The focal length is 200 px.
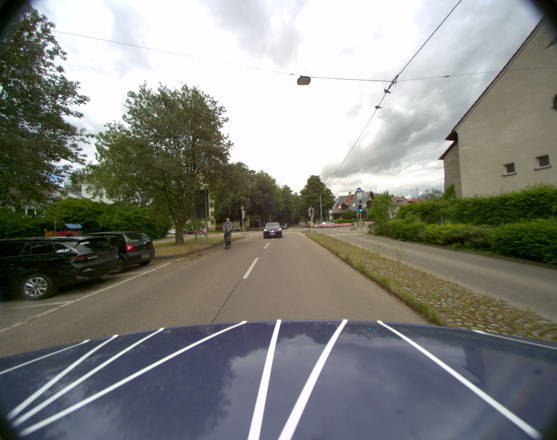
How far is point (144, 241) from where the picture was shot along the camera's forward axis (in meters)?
7.84

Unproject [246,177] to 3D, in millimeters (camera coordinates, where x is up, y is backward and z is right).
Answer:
(2872, -12507, -2092)

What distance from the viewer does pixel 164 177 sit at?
11.0m

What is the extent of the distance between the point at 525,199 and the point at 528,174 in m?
8.56

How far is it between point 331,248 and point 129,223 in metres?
19.2

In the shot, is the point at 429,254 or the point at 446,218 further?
the point at 446,218

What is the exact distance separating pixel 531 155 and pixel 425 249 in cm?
1254

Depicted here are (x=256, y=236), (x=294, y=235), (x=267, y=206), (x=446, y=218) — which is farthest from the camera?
(x=267, y=206)

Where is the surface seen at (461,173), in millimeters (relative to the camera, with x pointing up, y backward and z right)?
(4540, -18088, 16832)

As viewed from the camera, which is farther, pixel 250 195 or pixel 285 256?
pixel 250 195

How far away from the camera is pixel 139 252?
7090mm

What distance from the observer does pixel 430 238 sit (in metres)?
10.3

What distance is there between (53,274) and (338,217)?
5785 cm

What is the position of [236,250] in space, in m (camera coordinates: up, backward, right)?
(-1.71, -11.73, -2.57)

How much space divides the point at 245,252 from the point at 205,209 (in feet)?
16.7

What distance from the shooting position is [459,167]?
1959 centimetres

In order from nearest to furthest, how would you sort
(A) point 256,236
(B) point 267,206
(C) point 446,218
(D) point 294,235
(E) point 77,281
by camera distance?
(E) point 77,281 → (C) point 446,218 → (D) point 294,235 → (A) point 256,236 → (B) point 267,206

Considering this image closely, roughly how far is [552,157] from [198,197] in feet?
76.1

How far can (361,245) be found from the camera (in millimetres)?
12322

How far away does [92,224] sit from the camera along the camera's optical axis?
24125 mm

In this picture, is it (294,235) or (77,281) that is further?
(294,235)

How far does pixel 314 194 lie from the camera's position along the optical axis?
66.0 metres

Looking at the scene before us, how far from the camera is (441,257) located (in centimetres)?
808
